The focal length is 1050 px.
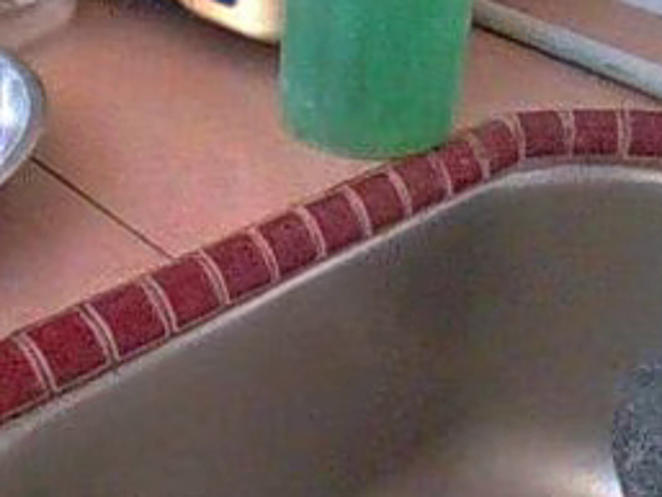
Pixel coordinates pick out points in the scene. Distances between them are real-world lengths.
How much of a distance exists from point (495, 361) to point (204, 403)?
0.461ft

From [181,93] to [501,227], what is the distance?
12.4 centimetres

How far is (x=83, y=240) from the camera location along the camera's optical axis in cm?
30.2

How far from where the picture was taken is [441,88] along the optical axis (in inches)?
13.53

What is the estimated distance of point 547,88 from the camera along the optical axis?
397 mm

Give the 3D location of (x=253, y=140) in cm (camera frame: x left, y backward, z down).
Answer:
(2.7, -35.5, -3.7)

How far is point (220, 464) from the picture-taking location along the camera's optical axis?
318 millimetres

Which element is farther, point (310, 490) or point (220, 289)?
point (310, 490)

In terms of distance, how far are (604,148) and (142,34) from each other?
0.598 feet

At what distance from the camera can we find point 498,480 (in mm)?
419

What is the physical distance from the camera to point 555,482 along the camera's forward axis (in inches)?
16.57

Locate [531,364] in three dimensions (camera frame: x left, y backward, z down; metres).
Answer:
(-0.075, -0.404, 0.044)

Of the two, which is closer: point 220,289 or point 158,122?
point 220,289

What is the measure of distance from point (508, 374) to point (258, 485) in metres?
0.117

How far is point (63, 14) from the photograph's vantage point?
0.417 m

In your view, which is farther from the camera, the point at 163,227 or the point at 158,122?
the point at 158,122

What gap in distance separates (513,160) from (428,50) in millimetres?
59

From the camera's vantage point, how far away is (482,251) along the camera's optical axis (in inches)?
14.64

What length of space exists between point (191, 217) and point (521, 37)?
17.7cm

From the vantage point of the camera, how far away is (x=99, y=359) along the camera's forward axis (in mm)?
268

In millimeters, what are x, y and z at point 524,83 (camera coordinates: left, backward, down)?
(-69, -399, -60)
